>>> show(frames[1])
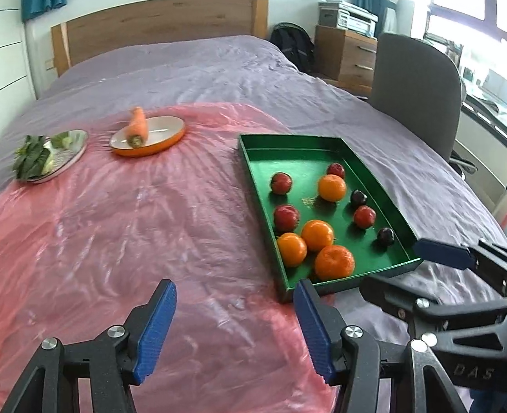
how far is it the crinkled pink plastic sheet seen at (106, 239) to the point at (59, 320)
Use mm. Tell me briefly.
Roughly 128 mm.

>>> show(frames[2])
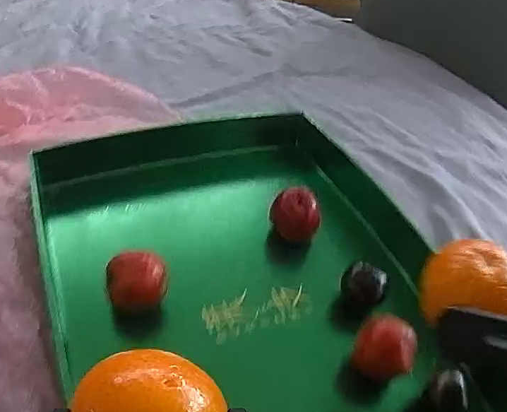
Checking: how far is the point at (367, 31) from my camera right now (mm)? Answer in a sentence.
I'd say 755 mm.

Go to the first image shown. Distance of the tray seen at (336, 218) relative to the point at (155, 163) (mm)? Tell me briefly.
approx 315 mm

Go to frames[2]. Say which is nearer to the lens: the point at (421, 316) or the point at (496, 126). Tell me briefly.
The point at (421, 316), it seems.

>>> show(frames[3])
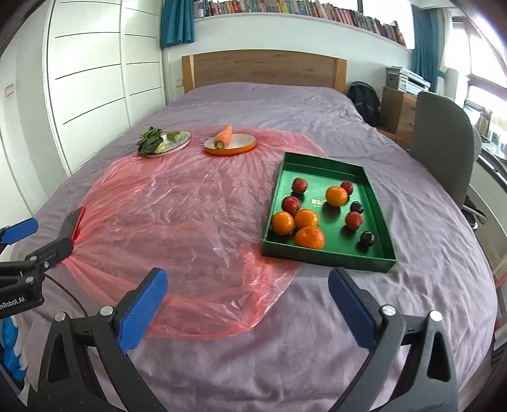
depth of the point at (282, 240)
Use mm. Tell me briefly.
303 mm, roughly.

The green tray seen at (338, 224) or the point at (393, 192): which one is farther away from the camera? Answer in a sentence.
The point at (393, 192) sits farther back.

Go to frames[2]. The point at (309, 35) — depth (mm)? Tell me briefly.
About 653 mm.

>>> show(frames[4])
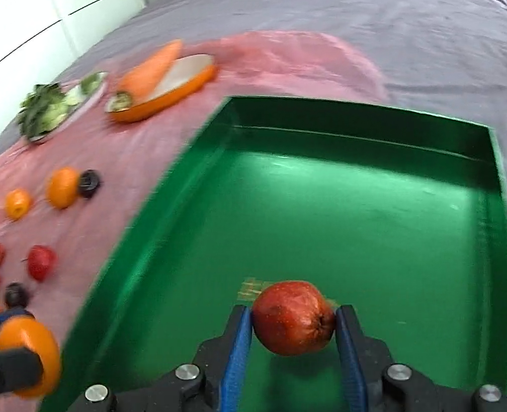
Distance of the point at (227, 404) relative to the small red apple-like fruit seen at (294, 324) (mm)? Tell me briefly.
About 39 mm.

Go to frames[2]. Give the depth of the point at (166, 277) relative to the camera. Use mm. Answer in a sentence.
I'd estimate 218 mm.

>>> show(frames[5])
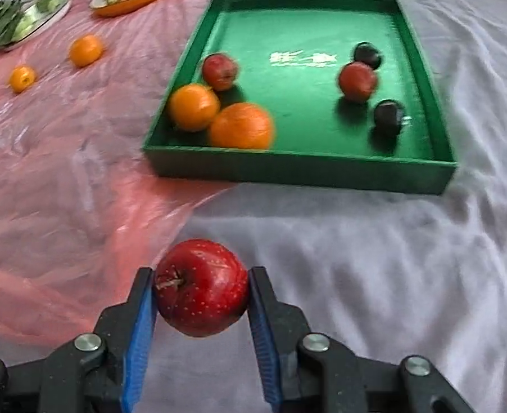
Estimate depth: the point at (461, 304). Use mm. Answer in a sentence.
It's 168 mm away.

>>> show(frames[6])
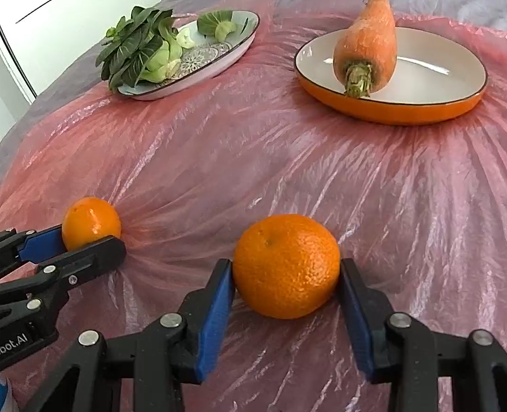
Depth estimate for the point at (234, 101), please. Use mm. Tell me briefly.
Maybe 223 mm.

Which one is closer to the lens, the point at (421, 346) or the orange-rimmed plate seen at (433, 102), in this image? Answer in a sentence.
The point at (421, 346) is closest.

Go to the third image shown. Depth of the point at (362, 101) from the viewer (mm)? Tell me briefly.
Approximately 1310 mm.

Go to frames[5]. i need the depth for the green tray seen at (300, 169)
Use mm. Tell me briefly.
225 mm, roughly.

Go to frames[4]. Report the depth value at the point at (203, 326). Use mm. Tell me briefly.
Approximately 164 mm.

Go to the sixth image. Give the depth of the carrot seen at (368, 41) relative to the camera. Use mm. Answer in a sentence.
The carrot seen at (368, 41) sits about 168 mm away.

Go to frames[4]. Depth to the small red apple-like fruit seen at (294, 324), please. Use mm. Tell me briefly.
Depth: 102 mm.

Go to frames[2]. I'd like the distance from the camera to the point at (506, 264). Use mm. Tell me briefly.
Close to 148 mm.

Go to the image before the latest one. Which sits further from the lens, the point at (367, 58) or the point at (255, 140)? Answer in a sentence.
The point at (367, 58) is the farther one.

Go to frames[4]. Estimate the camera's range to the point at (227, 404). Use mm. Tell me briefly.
Close to 71 mm.

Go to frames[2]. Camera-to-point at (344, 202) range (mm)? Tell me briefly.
321 mm, roughly.

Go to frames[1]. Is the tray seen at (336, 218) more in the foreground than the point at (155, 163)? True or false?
True.

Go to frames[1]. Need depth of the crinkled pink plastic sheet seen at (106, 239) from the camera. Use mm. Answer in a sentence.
I'd estimate 275 mm.

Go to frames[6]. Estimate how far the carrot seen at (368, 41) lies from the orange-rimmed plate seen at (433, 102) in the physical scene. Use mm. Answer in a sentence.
It's about 64 mm.

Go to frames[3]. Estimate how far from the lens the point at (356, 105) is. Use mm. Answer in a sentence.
I'd say 1327 mm.

